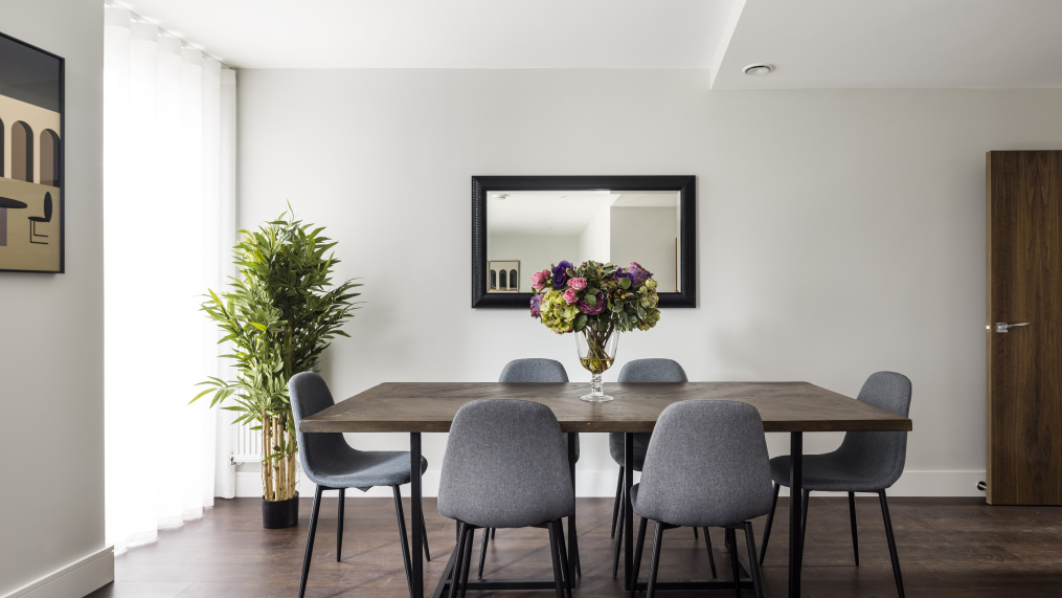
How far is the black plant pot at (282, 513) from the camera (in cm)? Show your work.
Endpoints: (261, 511), (298, 511)
Real size ≈ 19.2 cm
Size in pixels = 298 - 261 = 37 px
Focal length ≈ 640 px
Distance = focal length * real size / size in pixels = 640 * 19.2 / 37 = 332.1 cm
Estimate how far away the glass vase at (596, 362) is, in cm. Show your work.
Endpoints: (596, 328), (598, 402)
Real size ≈ 30.6 cm
Size in pixels = sqrt((598 - 596)^2 + (402 - 328)^2) = 74 px
Distance = focal length * real size / size in pixels = 640 * 30.6 / 74 = 264.6 cm
